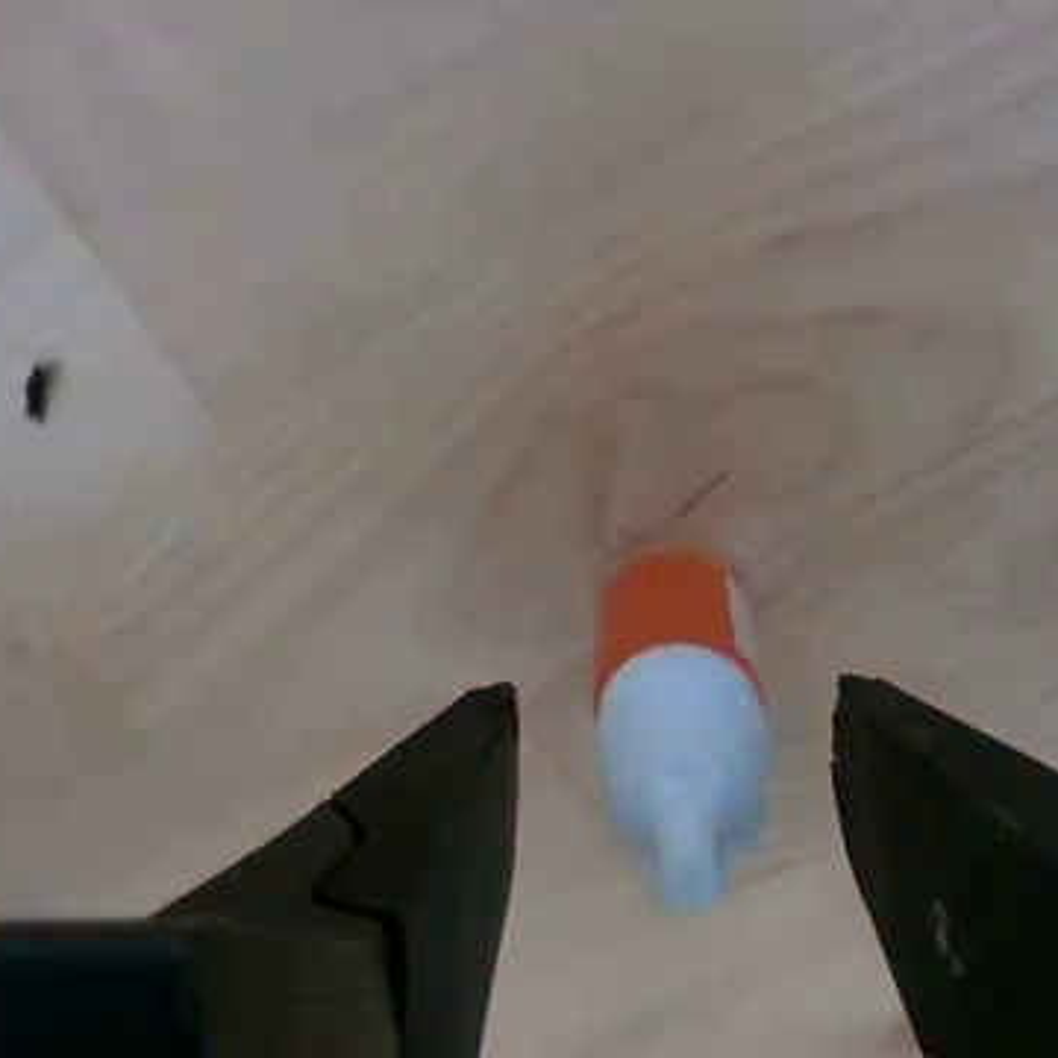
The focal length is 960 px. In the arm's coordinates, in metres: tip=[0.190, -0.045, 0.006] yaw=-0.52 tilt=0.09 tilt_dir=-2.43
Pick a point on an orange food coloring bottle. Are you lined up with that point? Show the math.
Orange food coloring bottle: pixel (677, 706)
Spot straight below the gripper: (665, 704)
Offset right in the image: about 0.001 m
Offset up in the image: about 0.008 m
Image right, in the arm's axes = (cos(yaw), sin(yaw)) = (cos(-0.52), sin(-0.52)) = (0.868, -0.497)
Image up, in the arm's axes = (-sin(yaw), cos(yaw)) = (0.497, 0.868)
Move = offset right * image right + offset up * image up = 0.001 * (0.868, -0.497) + 0.008 * (0.497, 0.868) = (0.005, 0.006) m
Target = tip + move = (0.190, -0.045) + (0.005, 0.006) = (0.195, -0.039) m
Length of the move = sqrt(0.005^2 + 0.006^2) = 0.008 m
Lined up (within 0.02 m)? 0.008 < 0.02, so yes
